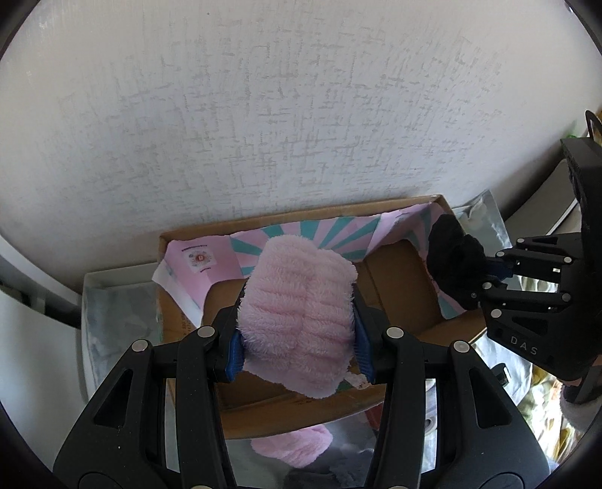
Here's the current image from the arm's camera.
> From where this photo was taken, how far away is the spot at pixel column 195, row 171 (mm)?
160 millimetres
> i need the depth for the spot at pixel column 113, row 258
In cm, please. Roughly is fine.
21 centimetres
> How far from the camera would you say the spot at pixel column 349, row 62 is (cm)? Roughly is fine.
11 centimetres
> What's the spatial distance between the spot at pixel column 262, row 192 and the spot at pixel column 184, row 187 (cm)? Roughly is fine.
7 centimetres
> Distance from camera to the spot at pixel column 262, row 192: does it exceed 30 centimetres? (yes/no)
no
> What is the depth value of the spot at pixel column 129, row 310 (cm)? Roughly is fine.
24 centimetres
